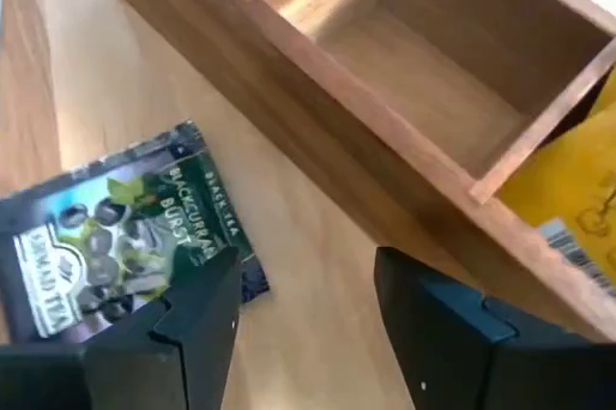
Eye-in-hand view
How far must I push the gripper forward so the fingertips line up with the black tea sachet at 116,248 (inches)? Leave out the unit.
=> 0.6
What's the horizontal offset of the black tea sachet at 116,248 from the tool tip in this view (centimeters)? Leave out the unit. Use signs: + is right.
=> -6.2
